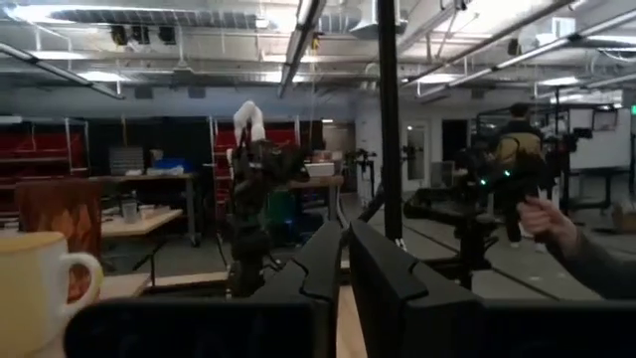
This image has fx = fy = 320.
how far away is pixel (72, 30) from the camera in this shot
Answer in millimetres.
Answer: About 4317 millimetres from the camera.
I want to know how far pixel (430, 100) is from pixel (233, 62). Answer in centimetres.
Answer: About 319.0 centimetres.
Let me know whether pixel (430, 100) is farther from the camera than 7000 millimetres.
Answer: No
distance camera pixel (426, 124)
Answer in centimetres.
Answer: 513.4 centimetres from the camera.
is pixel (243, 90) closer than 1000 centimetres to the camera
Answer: Yes
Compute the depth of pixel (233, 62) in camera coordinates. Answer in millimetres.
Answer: Somewhere near 4999 millimetres.
